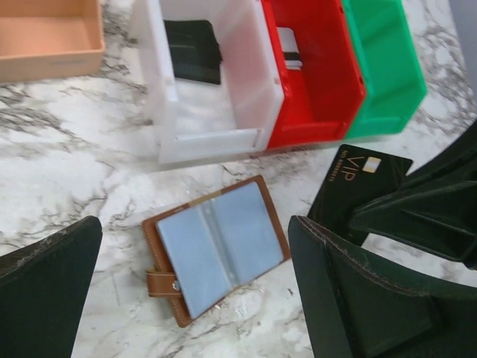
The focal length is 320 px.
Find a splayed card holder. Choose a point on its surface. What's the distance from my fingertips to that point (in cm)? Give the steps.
Where the fingertips would meet: pixel (195, 223), depth ≈ 14.9 cm
Splayed card holder: pixel (216, 239), depth ≈ 33.0 cm
Forward = object depth - fingertip depth = 33.0 - 14.9 = 18.1 cm
Right of the fingertips ≈ 1.2 cm
Down from the fingertips ≈ 3.9 cm
Total distance = sqrt(forward^2 + right^2 + down^2) = sqrt(18.1^2 + 1.2^2 + 3.9^2) = 18.6 cm
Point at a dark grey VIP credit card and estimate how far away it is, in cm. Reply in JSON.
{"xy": [367, 171], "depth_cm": 22.2}
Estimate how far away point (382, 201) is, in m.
0.226
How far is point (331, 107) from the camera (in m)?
0.401
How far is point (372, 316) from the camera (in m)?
0.076
